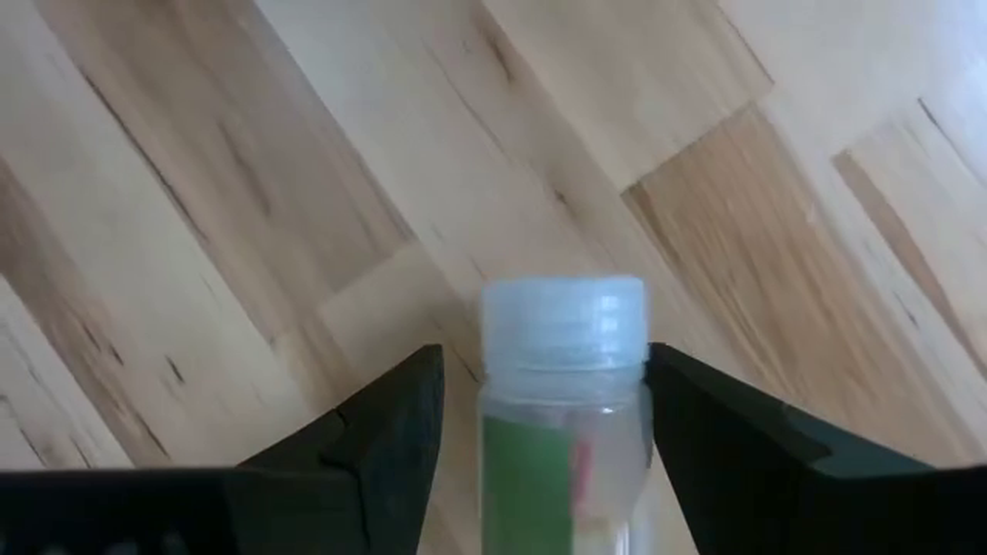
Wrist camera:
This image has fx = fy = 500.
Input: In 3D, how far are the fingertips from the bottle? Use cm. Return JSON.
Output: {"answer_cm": 1.4}
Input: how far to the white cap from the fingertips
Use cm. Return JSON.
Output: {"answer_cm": 1.5}
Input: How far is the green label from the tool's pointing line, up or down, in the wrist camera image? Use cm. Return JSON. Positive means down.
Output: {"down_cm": 1.0}
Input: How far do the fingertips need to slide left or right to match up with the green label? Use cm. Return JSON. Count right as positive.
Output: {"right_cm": -0.6}
